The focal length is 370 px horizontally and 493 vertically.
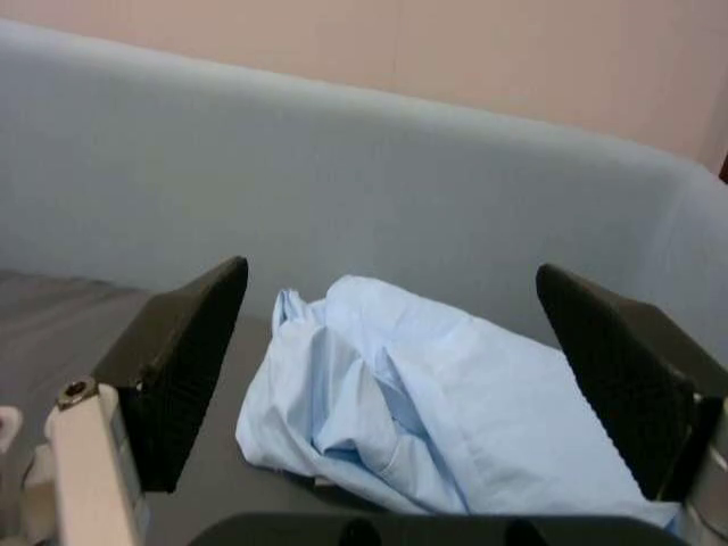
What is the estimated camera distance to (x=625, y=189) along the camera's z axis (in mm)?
743

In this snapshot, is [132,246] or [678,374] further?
[132,246]

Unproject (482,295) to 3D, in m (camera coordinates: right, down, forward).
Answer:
(0.263, 0.031, 0.801)

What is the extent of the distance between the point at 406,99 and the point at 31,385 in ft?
2.235

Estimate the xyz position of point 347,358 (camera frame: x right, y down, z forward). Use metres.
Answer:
(-0.017, 0.082, 0.494)

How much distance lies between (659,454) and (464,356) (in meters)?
0.434

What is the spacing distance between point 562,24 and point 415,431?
0.724 metres

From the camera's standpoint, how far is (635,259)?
0.777 m

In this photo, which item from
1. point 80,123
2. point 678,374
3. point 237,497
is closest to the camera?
point 678,374

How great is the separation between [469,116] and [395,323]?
1.164ft

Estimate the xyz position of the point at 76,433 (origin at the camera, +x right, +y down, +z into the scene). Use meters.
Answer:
(-0.051, 0.021, 0.066)

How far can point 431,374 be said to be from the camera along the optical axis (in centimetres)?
49.2

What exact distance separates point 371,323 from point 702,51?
846 mm

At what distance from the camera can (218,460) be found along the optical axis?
45.5cm

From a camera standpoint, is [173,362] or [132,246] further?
[132,246]

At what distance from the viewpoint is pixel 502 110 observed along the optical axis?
2.737ft

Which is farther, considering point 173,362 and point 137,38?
point 137,38

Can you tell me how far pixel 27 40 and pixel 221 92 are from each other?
1.232 feet

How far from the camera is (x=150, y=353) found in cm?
8.2

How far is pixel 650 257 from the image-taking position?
771mm

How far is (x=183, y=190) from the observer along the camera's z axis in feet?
2.492

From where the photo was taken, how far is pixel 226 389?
22.18 inches

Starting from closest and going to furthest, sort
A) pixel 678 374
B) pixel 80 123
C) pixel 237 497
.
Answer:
pixel 678 374 < pixel 237 497 < pixel 80 123
